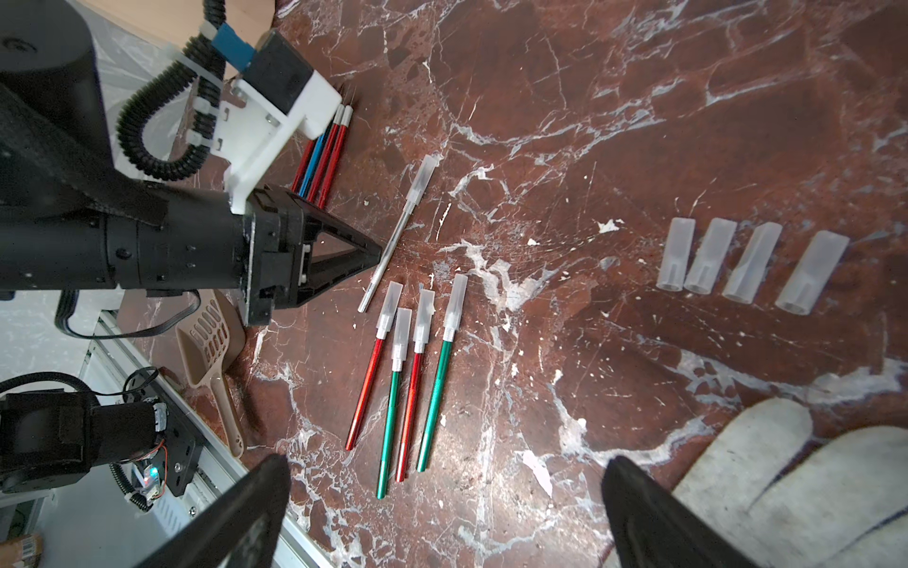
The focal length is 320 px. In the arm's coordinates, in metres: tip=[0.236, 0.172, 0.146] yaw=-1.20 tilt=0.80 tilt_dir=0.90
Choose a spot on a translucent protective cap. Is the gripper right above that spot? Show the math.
Translucent protective cap: at (427, 297)
Going straight down, the gripper lands at: (541, 407)
Error right in the picture ~ -0.085 m
Error up in the picture ~ 0.075 m
Picture right, in the arm's axes = (cos(yaw), sin(yaw)) = (cos(-1.20), sin(-1.20)) = (0.362, -0.932)
Picture up, in the arm's axes = (-sin(yaw), cos(yaw)) = (0.932, 0.362)
Move = error right * picture right + error up * picture up = -0.085 * (0.362, -0.932) + 0.075 * (0.932, 0.362) = (0.039, 0.106) m
New position = tip + move = (0.236, 0.172) + (0.039, 0.106) = (0.275, 0.278) m
Distance to move = sqrt(0.039**2 + 0.106**2) = 0.113 m
Lined up (within 0.02 m)? 0.113 >= 0.02, so no
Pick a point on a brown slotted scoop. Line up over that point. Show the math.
Brown slotted scoop: at (209, 332)
Going straight down, the gripper lands at: (541, 407)
Error right in the picture ~ -0.401 m
Error up in the picture ~ 0.057 m
Picture right, in the arm's axes = (cos(yaw), sin(yaw)) = (cos(-1.20), sin(-1.20)) = (0.362, -0.932)
Picture up, in the arm's axes = (-sin(yaw), cos(yaw)) = (0.932, 0.362)
Move = error right * picture right + error up * picture up = -0.401 * (0.362, -0.932) + 0.057 * (0.932, 0.362) = (-0.092, 0.394) m
New position = tip + move = (0.236, 0.172) + (-0.092, 0.394) = (0.144, 0.566) m
Distance to move = sqrt((-0.092)**2 + 0.394**2) = 0.405 m
Lined up to begin with (within 0.02 m)? 0.405 >= 0.02, so no
